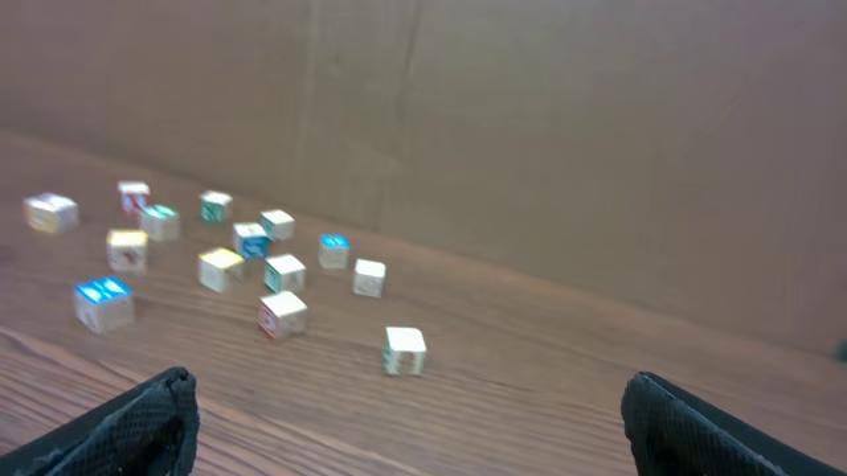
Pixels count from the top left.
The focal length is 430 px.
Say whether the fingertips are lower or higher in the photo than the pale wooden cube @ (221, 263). lower
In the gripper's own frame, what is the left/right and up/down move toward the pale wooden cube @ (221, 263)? left 200 millimetres, then down 133 millimetres
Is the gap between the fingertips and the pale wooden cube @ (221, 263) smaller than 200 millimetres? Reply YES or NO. NO
